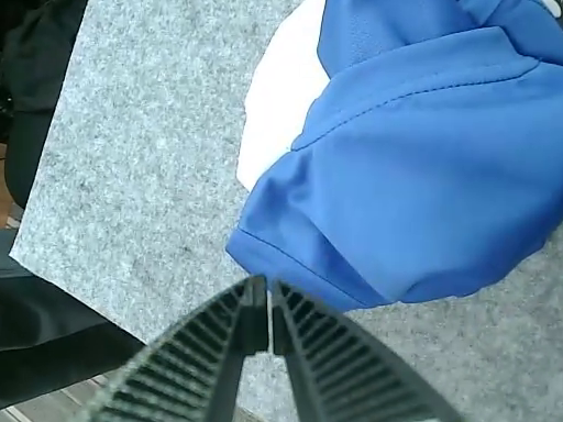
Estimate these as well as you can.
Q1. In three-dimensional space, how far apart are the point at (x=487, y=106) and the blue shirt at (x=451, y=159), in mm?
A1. 22

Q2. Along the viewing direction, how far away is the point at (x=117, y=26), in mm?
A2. 377

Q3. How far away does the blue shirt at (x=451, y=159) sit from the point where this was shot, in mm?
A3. 173

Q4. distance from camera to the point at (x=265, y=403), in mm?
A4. 321

